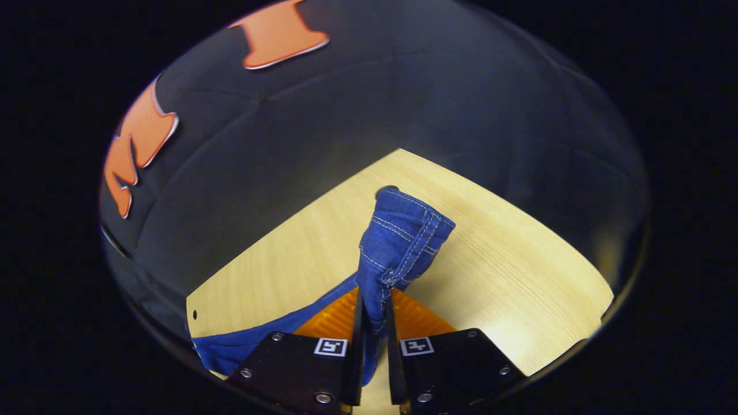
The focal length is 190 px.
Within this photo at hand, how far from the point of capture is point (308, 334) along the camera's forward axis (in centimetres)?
6.8

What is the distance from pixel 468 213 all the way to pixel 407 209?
23.3 centimetres

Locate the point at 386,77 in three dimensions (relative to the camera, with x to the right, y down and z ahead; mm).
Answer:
(35, -326, 294)

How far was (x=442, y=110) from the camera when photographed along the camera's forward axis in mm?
420

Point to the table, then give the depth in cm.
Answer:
[507, 270], 19.6 cm

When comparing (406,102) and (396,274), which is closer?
(396,274)

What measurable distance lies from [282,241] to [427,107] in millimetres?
538

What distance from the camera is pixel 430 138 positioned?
48.8cm

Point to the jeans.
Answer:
(241, 346)

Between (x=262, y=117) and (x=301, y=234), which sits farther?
(x=301, y=234)

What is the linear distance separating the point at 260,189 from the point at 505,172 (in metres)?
0.781

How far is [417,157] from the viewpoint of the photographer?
0.475 metres

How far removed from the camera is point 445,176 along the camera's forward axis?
1.270ft

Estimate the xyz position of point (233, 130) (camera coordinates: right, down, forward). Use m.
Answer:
(-0.259, -0.175, 0.244)

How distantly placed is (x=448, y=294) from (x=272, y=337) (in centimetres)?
22.3

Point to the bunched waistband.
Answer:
[403,233]

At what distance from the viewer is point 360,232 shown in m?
0.353

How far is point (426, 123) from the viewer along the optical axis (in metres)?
0.439

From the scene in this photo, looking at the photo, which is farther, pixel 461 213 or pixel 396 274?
pixel 461 213

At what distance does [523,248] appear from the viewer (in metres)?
0.204
